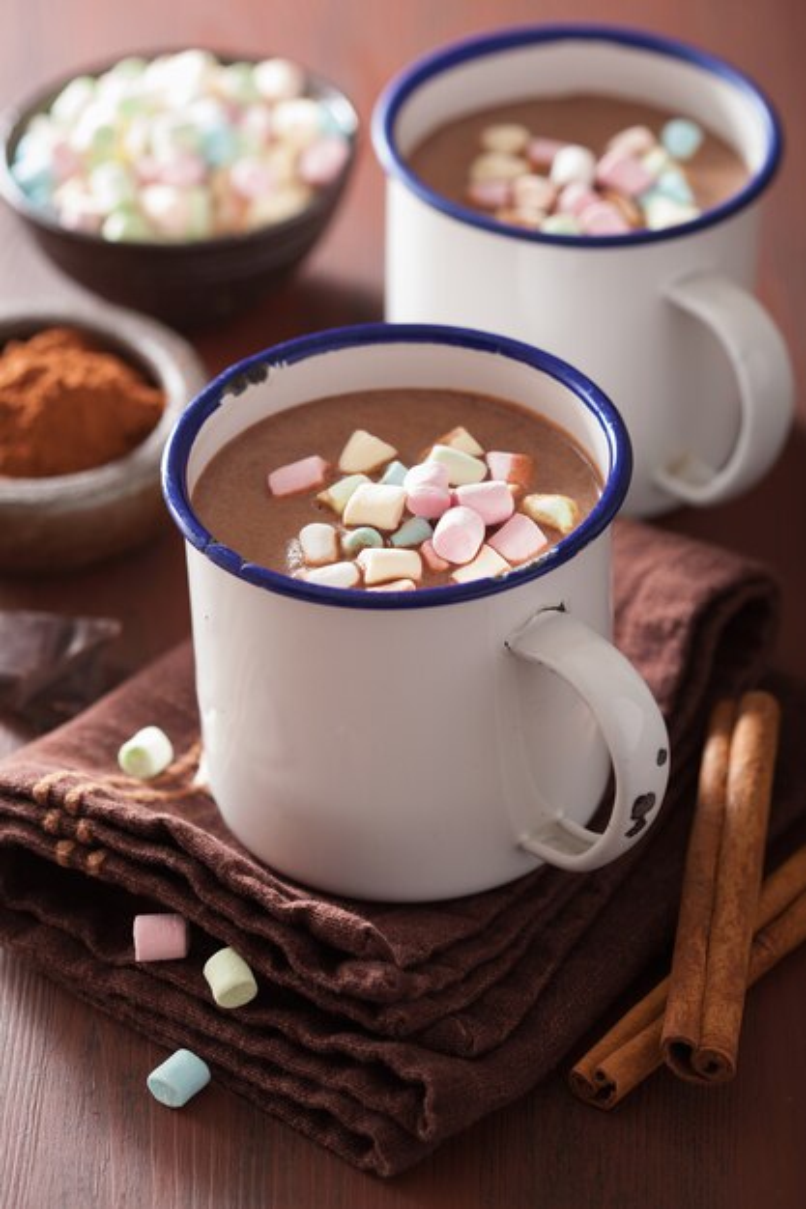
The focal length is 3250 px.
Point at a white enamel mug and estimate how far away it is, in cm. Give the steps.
Location: (420, 669)
Edges: (327, 333), (482, 889)
Apparent size = √((482 - 327)² + (889 - 333)²) = 577 px
Real size ≈ 10.5 cm
Distance = focal length · real size / apparent size = 3250 · 10.5 / 577 = 59.1 cm
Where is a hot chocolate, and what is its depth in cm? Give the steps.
Location: (399, 489)
Edges: (194, 497), (600, 485)
Apparent size = √((600 - 194)² + (497 - 485)²) = 406 px
Real size ≈ 7.6 cm
Distance = focal length · real size / apparent size = 3250 · 7.6 / 406 = 60.8 cm
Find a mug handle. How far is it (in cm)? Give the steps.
Location: (617, 731)
Edges: (582, 622), (615, 856)
Apparent size = √((615 - 582)² + (856 - 622)²) = 236 px
Real size ≈ 4.2 cm
Distance = focal length · real size / apparent size = 3250 · 4.2 / 236 = 57.8 cm
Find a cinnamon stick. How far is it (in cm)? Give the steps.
Location: (719, 895)
Edges: (696, 1080), (750, 694)
Apparent size = √((750 - 696)² + (1080 - 694)²) = 390 px
Real size ≈ 7.3 cm
Distance = focal length · real size / apparent size = 3250 · 7.3 / 390 = 60.8 cm
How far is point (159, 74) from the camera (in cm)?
78.2
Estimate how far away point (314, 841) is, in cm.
60.0
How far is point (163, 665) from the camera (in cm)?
66.7
